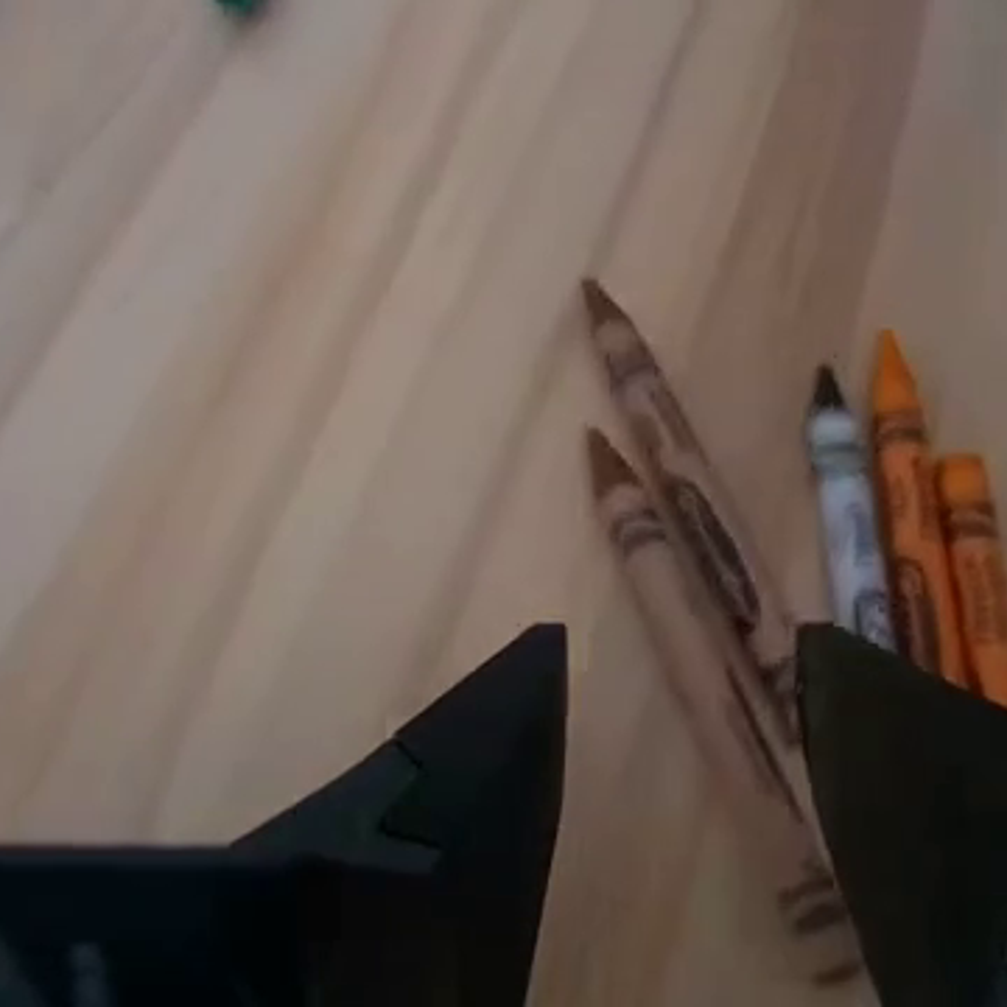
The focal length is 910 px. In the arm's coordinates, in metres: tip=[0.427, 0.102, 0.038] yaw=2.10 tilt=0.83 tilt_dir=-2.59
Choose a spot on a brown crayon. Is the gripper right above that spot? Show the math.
Brown crayon: at (700, 647)
Going straight down, the gripper lands at: (688, 736)
Offset right in the picture ~ 0.002 m
Offset up in the picture ~ 0.014 m
Picture right, in the arm's axes = (cos(yaw), sin(yaw)) = (cos(2.10), sin(2.10)) = (-0.505, 0.863)
Picture up, in the arm's axes = (-sin(yaw), cos(yaw)) = (-0.863, -0.505)
Move = offset right * picture right + offset up * picture up = 0.002 * (-0.505, 0.863) + 0.014 * (-0.863, -0.505) = (-0.013, -0.005) m
Goal = tip + move = (0.427, 0.102) + (-0.013, -0.005) = (0.414, 0.097) m
Length of the move = sqrt((-0.013)**2 + (-0.005)**2) = 0.014 m
Lined up (within 0.02 m)? 0.014 < 0.02, so yes
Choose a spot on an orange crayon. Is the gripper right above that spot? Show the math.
Orange crayon: at (924, 600)
Going straight down, the gripper lands at: (688, 736)
Offset right in the picture ~ 0.037 m
Offset up in the picture ~ 0.019 m
Picture right, in the arm's axes = (cos(yaw), sin(yaw)) = (cos(2.10), sin(2.10)) = (-0.505, 0.863)
Picture up, in the arm's axes = (-sin(yaw), cos(yaw)) = (-0.863, -0.505)
Move = offset right * picture right + offset up * picture up = 0.037 * (-0.505, 0.863) + 0.019 * (-0.863, -0.505) = (-0.035, 0.022) m
Goal = tip + move = (0.427, 0.102) + (-0.035, 0.022) = (0.392, 0.124) m
Length of the move = sqrt((-0.035)**2 + 0.022**2) = 0.041 m
Lined up (within 0.02 m)? 0.041 >= 0.02, so no
